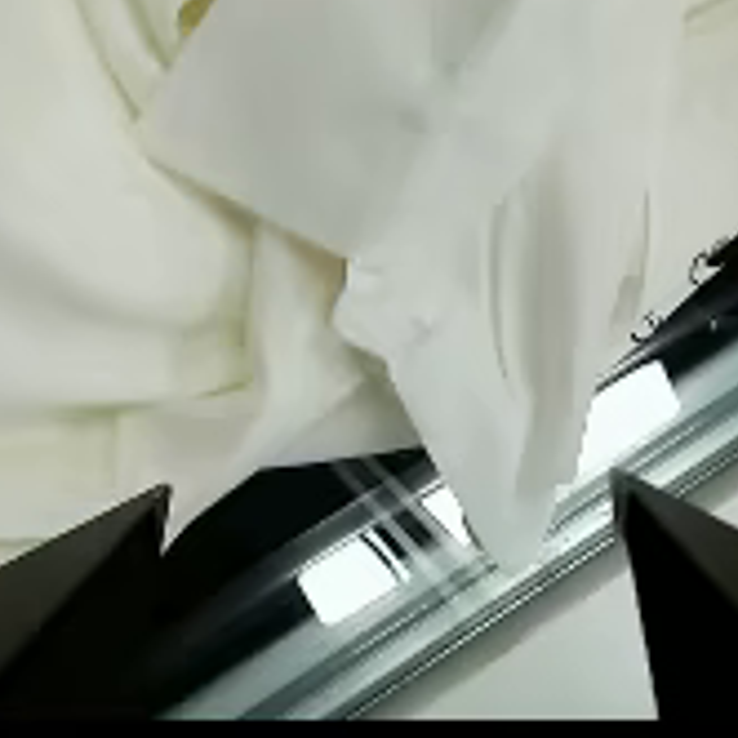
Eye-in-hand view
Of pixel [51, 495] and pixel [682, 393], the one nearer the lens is pixel [51, 495].
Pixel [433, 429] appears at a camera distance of 32 centimeters.
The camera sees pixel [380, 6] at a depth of 27 centimeters.
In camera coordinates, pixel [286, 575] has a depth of 31 centimeters.
